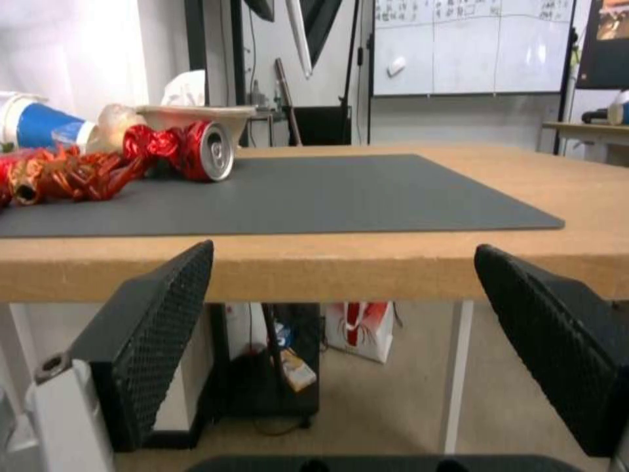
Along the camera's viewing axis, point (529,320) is 93 mm out.
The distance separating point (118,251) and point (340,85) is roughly 2697 mm.
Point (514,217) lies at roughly 220 mm from the camera.
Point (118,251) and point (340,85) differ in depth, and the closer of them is point (118,251).
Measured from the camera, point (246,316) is 1186 mm away.
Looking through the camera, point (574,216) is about 224 mm away.
